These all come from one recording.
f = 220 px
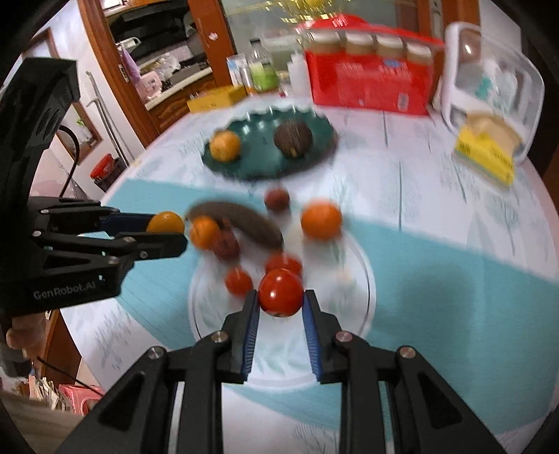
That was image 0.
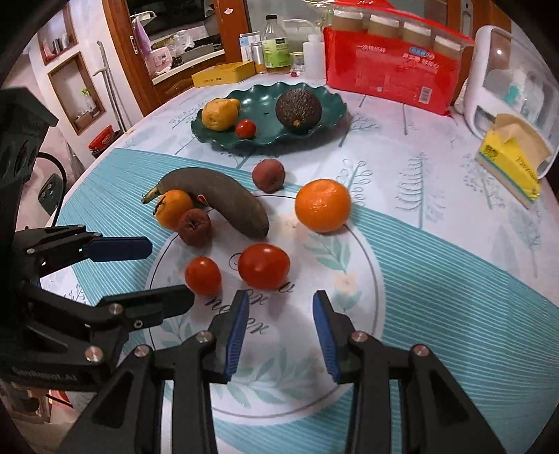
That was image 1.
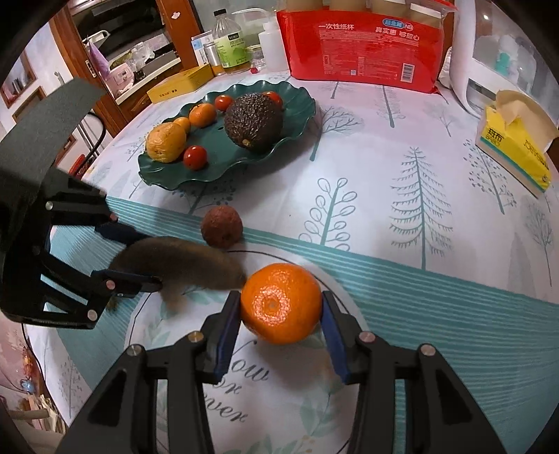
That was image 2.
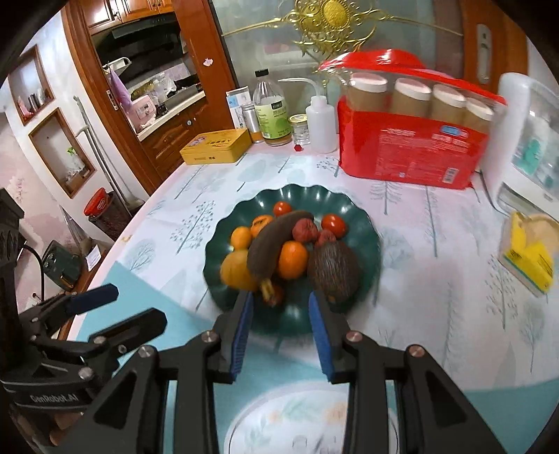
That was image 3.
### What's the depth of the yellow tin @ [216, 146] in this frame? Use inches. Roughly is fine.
18 in

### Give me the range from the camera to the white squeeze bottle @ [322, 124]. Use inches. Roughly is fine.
15 in

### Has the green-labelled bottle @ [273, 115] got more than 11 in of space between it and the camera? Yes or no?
yes

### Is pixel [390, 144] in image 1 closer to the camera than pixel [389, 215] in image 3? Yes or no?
yes

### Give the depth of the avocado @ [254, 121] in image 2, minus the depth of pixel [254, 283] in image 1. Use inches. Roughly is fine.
1 in

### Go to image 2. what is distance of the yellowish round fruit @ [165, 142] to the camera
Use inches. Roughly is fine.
8 in

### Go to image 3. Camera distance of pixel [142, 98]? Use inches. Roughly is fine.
35 in

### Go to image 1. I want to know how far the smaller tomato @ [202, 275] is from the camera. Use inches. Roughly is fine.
6 in

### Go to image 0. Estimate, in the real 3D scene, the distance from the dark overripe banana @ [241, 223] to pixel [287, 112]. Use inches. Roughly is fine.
12 in

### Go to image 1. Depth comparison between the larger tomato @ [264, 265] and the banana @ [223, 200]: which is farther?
the banana

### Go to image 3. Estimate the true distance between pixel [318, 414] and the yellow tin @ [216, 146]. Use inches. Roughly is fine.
21 in

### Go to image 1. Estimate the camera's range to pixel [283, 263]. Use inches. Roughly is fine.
6 in

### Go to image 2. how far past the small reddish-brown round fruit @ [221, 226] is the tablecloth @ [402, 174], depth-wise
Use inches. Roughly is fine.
1 in

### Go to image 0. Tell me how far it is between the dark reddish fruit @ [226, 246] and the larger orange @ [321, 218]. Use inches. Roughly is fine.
4 in

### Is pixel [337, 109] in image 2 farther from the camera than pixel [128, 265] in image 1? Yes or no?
yes

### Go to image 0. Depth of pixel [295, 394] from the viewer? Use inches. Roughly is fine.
6 in

